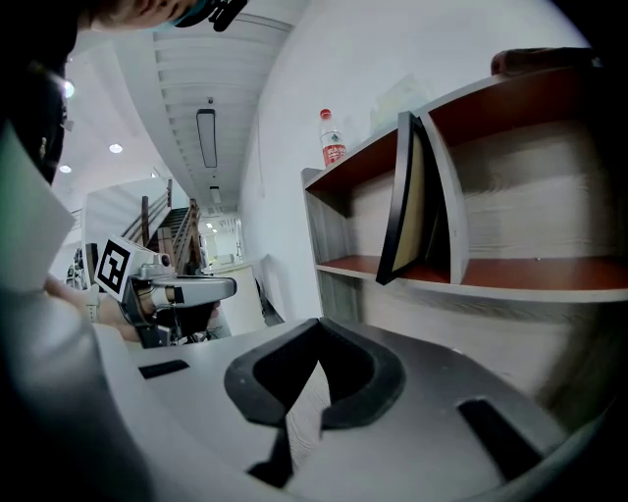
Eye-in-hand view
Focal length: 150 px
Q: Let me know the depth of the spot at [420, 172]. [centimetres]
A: 15.0
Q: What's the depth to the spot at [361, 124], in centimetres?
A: 32.8
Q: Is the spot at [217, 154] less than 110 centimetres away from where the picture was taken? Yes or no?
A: no
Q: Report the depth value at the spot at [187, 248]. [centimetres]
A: 268.9
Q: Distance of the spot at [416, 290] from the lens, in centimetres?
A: 29.1
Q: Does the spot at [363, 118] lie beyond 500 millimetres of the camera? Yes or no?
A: no
